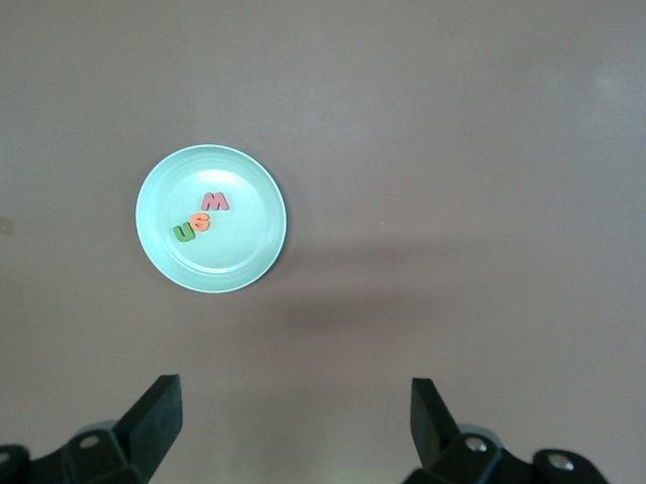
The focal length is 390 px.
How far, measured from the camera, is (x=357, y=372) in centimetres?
58.2

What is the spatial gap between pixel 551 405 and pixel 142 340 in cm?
62.6

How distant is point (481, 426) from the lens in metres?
0.60

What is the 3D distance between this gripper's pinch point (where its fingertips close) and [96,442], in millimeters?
78

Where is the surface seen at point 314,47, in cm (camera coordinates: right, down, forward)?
(-1.5, -25.4, 50.4)

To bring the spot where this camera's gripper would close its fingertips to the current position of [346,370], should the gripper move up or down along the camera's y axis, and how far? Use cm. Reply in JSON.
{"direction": "down", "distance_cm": 13.0}

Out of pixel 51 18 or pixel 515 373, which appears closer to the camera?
pixel 51 18

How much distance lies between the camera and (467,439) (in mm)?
106

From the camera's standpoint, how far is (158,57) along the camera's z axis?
0.50 metres

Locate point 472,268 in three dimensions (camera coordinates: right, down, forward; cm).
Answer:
(21.1, 3.6, 55.8)

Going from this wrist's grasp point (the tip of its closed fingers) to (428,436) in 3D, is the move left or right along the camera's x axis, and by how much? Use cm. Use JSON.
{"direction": "right", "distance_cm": 4.3}

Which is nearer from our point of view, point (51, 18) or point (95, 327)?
point (51, 18)

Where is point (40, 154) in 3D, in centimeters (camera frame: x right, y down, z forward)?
(-38.4, -12.0, 52.2)

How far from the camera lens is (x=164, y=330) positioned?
567 mm

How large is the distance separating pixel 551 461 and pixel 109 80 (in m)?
0.60

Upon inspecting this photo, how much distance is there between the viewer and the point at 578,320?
1.882 feet

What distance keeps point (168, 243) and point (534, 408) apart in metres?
0.60

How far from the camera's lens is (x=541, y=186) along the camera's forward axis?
21.26 inches

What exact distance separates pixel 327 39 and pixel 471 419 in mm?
588

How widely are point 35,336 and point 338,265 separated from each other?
455 mm

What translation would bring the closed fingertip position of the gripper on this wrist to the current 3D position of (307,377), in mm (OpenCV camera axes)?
(-16, 141, 418)

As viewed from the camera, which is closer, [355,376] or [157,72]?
[157,72]

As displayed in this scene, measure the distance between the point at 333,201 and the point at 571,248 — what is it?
34.9 centimetres

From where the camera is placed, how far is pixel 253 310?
1.849ft

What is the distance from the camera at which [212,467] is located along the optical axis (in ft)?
1.99
